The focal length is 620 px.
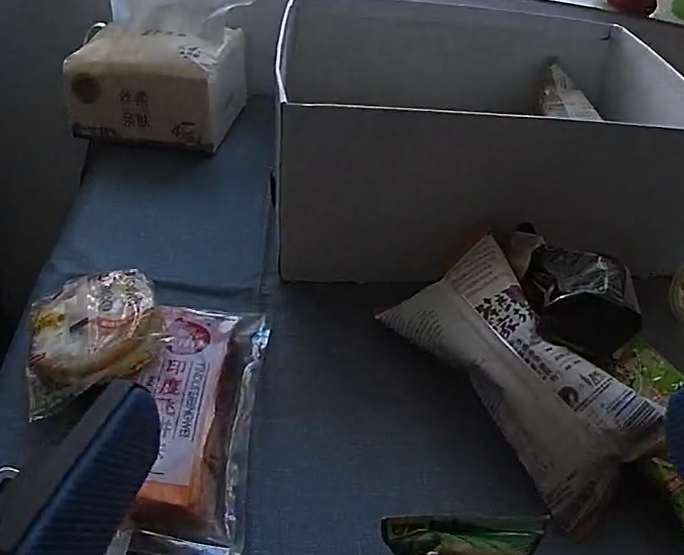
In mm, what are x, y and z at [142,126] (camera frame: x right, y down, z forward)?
(-163, -117, 469)

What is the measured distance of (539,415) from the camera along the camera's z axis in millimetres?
262

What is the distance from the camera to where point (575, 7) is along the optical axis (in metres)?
0.519

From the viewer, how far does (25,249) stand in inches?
27.31

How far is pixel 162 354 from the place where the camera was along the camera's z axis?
309 mm

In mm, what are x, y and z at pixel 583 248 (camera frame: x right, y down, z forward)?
(155, -17, 377)

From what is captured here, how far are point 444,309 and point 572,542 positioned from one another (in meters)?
0.134

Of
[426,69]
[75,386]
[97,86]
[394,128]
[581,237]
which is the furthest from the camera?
[426,69]

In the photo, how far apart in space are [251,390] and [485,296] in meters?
0.129

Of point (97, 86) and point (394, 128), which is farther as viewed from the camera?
point (97, 86)

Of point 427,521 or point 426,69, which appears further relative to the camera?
point 426,69

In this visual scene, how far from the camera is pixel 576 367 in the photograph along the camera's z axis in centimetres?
26.6

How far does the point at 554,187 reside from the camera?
0.342m

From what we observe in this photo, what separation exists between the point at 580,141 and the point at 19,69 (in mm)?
529

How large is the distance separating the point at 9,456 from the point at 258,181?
0.273 metres

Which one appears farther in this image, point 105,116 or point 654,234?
point 105,116

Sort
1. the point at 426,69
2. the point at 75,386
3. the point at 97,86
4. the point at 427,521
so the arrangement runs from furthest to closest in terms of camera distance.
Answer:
the point at 426,69 → the point at 97,86 → the point at 75,386 → the point at 427,521

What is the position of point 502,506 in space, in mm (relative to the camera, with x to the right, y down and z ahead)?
(73, 110, 271)

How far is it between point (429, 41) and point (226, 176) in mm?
199

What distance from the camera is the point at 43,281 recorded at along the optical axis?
0.363m

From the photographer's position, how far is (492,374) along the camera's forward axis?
0.278 m

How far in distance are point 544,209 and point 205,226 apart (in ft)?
0.732

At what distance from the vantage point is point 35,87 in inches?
21.69
